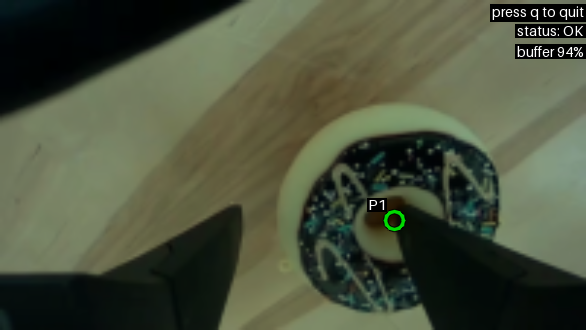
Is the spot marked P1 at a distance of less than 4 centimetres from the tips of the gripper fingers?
Yes
